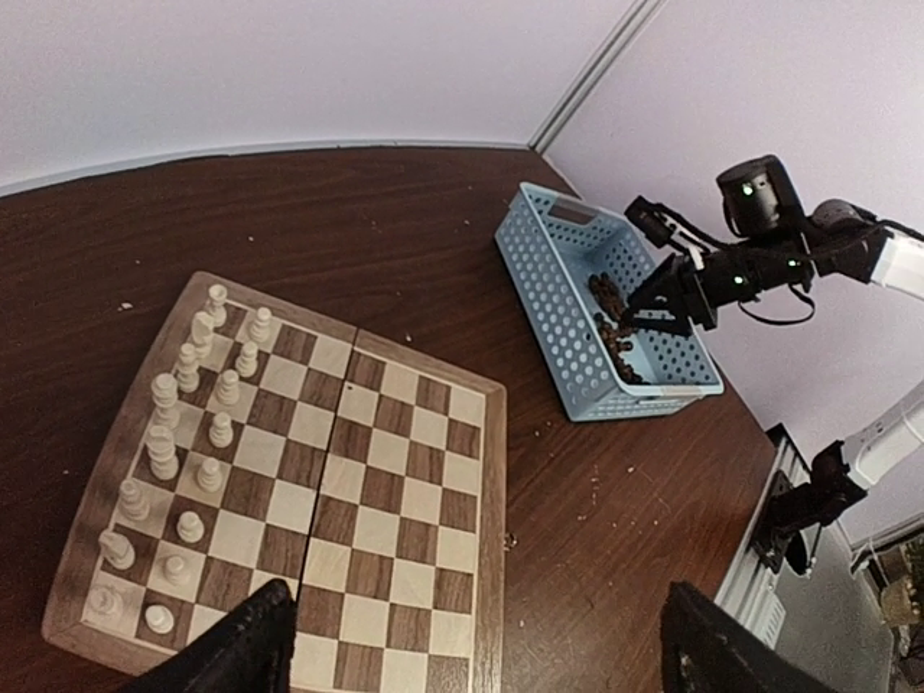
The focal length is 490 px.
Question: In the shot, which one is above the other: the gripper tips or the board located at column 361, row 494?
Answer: In the shot, the board located at column 361, row 494 is above the gripper tips.

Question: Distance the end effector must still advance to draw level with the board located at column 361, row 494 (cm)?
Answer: Around 18.5 cm to go.

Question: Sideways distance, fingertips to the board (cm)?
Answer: Roughly 7.9 cm to the left.

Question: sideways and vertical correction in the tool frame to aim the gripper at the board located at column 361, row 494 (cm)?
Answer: Shift 7.9 cm to the left and 12.4 cm down.

